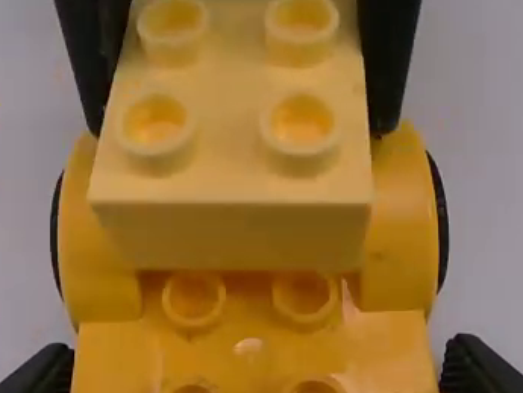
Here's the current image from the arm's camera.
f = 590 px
Up/down (gripper camera) from the tool axis to the dark wheel ... Up
the pale yellow block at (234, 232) in-plane fingertip correction ... Left: 3 mm and up: 34 mm
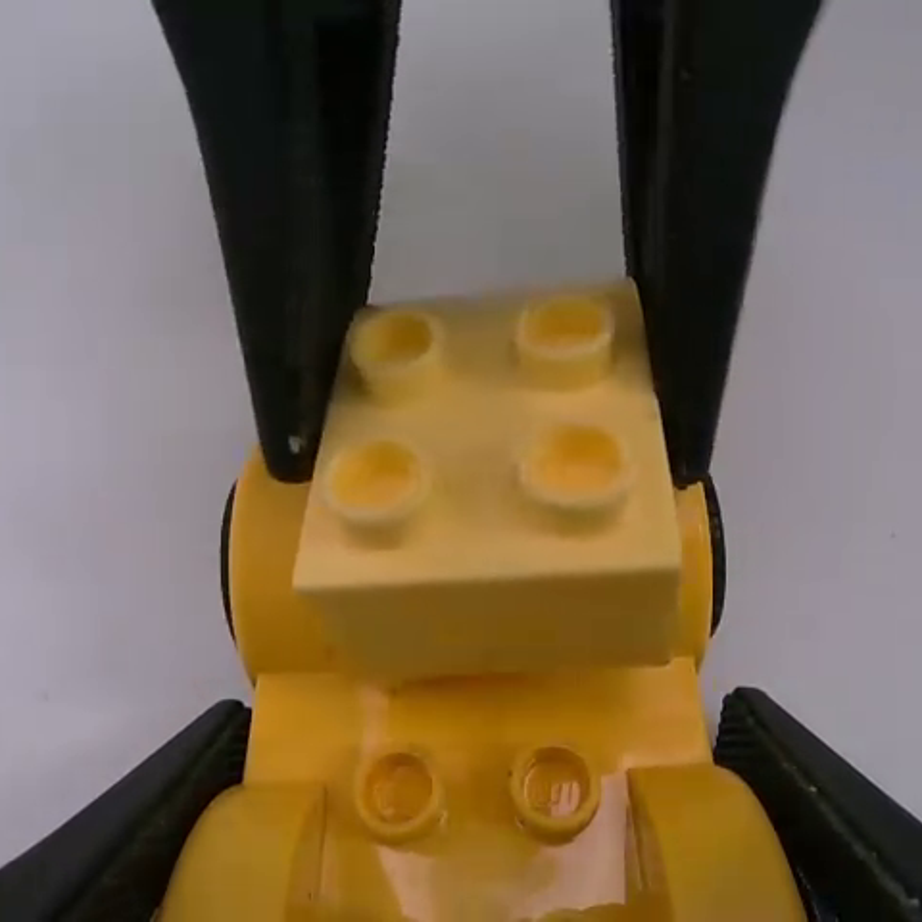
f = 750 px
Up/down (gripper camera) from the tool axis to the pale yellow brick ... Up
